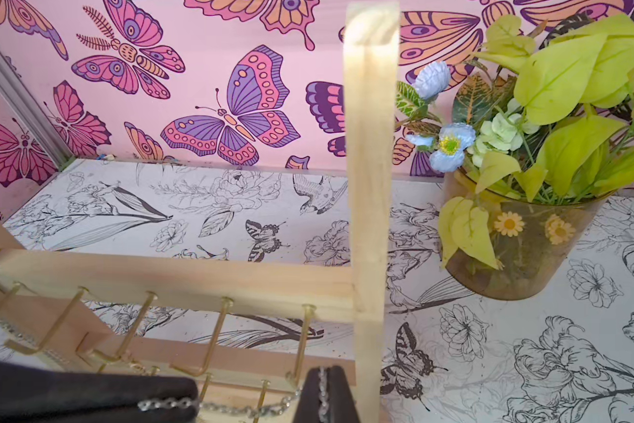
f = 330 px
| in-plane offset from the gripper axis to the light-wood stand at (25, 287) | 16.2 cm left; 3.2 cm down |
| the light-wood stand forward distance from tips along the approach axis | 7.6 cm |
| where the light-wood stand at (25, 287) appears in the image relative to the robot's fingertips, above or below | above |
